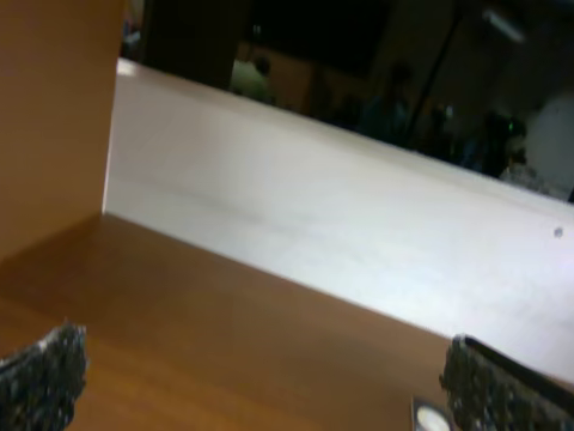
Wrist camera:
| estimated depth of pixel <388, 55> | 47.5 in |
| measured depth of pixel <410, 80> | 47.9 in |
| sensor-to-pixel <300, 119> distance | 35.7 in |
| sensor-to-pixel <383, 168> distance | 34.6 in |
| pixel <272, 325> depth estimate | 30.2 in |
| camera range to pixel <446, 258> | 36.0 in |
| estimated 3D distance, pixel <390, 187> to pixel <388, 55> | 21.3 in |
